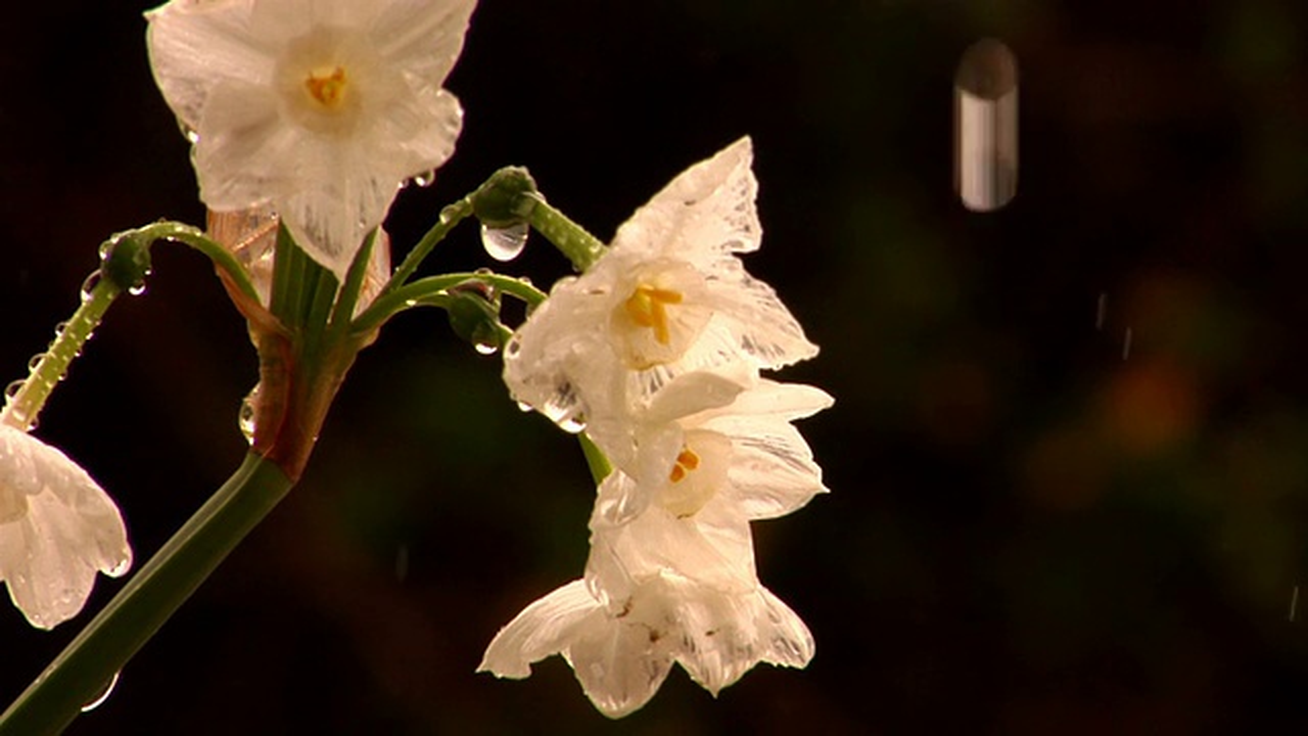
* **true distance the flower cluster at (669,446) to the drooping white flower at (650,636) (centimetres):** 2.5
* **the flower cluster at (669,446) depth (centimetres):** 28.0
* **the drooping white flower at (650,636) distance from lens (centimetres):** 29.6
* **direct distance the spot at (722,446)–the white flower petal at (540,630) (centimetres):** 3.4
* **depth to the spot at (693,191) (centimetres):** 27.6
